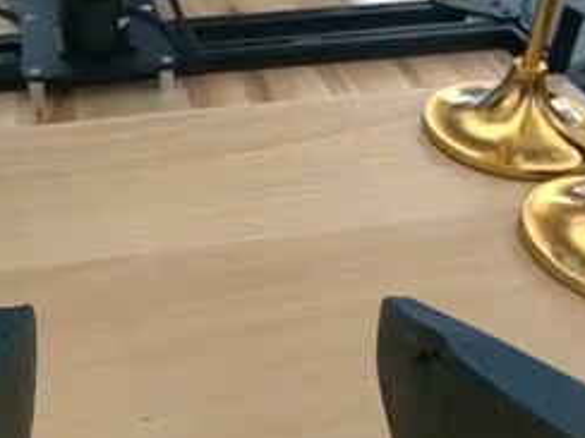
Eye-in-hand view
the surface at (312, 415) depth ... 21.1 cm
the surface at (487, 312) / the surface at (322, 398) distance ... 6.4 cm
the surface at (157, 269) distance from viewpoint ... 25.1 cm
the surface at (322, 398) depth value ... 21.6 cm
depth to the surface at (272, 108) ... 33.9 cm
the surface at (145, 362) depth (from camera) ... 21.9 cm
farther object (the surface at (53, 424) | the surface at (487, 312)) ... the surface at (487, 312)
